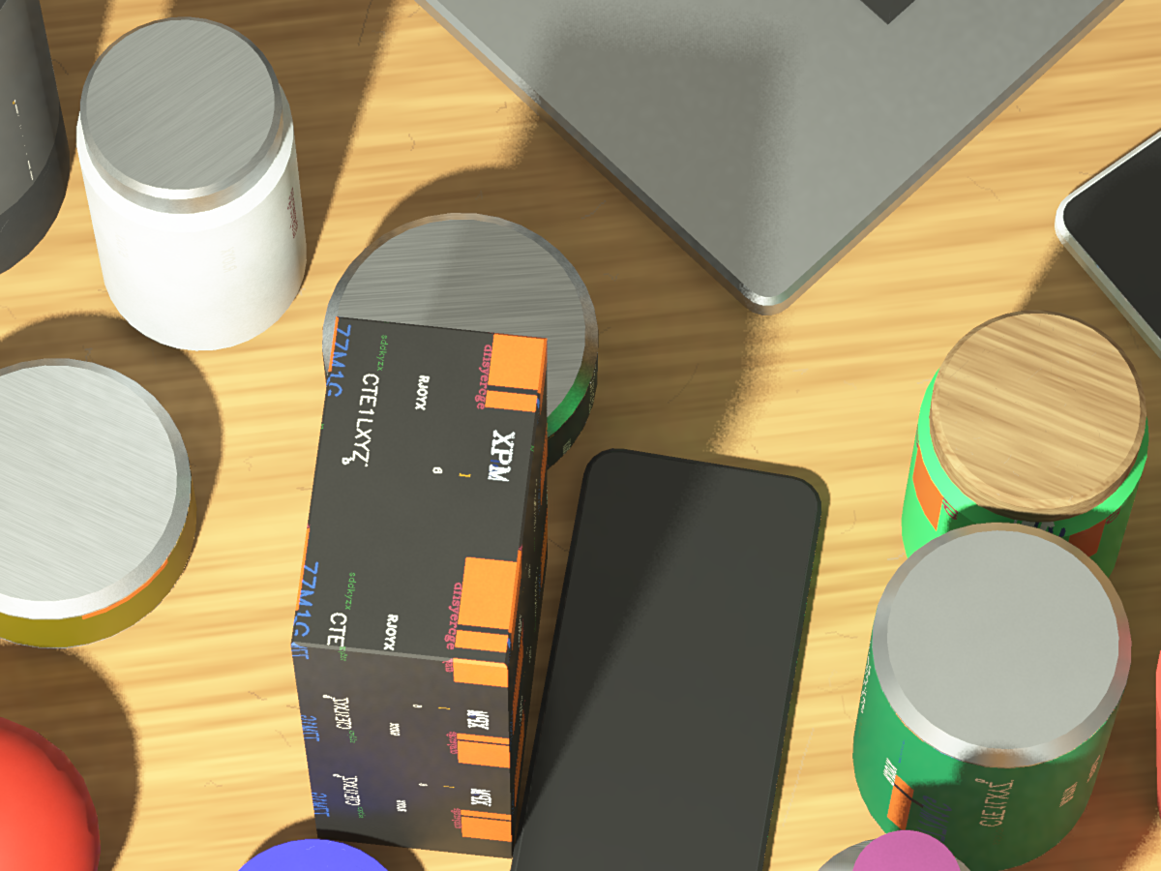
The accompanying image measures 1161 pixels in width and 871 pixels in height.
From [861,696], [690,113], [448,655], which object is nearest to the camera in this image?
[448,655]

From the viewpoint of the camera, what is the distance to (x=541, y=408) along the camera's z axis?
1.431 meters

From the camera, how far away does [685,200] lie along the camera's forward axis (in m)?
1.617

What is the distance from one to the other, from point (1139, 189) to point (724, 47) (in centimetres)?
13.9

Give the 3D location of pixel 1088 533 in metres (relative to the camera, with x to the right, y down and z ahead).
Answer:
(0.149, 0.029, 1.504)

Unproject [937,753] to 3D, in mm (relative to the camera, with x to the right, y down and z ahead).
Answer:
(101, 90, 1454)

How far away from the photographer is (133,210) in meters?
1.520

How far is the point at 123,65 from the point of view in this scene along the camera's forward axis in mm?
1518

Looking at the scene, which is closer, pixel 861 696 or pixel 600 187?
pixel 861 696

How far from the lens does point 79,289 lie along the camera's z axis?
1618 mm

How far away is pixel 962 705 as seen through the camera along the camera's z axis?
1.452 m

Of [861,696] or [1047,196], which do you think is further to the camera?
[1047,196]

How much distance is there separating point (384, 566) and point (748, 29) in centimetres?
31.4

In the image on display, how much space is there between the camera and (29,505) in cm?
155.3

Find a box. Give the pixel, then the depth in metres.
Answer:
(423,585), 1.394 metres

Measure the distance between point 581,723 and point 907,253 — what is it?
0.190 meters

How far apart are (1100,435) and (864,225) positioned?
0.156m

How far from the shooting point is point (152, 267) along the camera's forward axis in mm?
1549
